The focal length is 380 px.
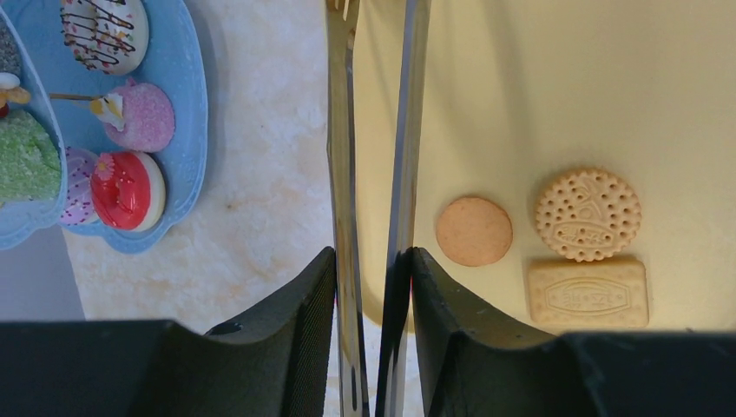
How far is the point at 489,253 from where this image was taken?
0.218 meters

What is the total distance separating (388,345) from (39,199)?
0.236 metres

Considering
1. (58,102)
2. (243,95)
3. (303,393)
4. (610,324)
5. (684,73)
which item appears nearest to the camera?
(303,393)

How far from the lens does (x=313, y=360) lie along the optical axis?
86 millimetres

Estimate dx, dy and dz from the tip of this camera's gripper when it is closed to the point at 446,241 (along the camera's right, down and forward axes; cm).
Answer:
(4.3, 0.0, 7.6)

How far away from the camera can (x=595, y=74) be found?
186 mm

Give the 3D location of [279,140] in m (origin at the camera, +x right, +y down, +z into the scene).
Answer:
(-0.068, -0.049, 0.270)

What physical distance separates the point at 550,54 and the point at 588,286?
4.83 inches

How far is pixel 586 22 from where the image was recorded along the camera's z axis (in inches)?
7.22

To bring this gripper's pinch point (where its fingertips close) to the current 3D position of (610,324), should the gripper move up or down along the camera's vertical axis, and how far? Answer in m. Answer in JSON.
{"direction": "down", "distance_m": 0.042}

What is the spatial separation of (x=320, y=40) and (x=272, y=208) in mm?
124

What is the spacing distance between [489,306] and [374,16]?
0.193 meters

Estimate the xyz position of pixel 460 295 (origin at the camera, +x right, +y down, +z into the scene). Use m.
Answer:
(0.022, 0.022, 0.096)

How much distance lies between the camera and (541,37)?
0.631 feet

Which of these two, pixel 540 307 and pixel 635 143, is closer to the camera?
pixel 635 143

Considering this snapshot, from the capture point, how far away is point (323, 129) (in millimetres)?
253

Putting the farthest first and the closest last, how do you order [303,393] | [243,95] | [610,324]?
[243,95] → [610,324] → [303,393]

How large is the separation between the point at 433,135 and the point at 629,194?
4.13 inches

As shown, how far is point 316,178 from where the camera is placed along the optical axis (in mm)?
263

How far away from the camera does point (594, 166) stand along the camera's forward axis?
0.193 meters

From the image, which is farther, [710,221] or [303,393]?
[710,221]

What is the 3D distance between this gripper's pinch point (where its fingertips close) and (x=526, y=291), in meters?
0.113

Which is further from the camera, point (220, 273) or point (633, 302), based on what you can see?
point (220, 273)

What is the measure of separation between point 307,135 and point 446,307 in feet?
0.647

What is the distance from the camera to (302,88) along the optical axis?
0.255 m

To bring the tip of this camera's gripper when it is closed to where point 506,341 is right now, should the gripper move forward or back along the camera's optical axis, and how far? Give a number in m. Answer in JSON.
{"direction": "back", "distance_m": 0.087}

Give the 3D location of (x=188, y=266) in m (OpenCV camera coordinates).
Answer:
(-0.164, 0.051, 0.331)
